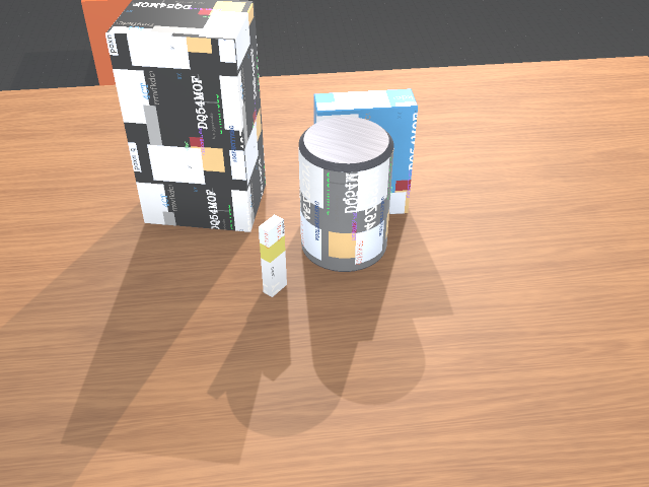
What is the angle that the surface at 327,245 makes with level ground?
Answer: 90°.
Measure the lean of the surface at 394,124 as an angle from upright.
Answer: 0°.
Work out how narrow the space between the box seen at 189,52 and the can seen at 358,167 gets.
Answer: 0.05 meters.
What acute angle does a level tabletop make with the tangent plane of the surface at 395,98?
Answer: 0°.
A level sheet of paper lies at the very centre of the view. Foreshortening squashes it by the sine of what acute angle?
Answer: 41°.
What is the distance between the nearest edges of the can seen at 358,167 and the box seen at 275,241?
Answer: 0.03 meters.
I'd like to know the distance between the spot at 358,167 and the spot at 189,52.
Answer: 0.15 meters.
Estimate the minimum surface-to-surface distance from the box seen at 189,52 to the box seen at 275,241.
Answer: 0.07 meters.
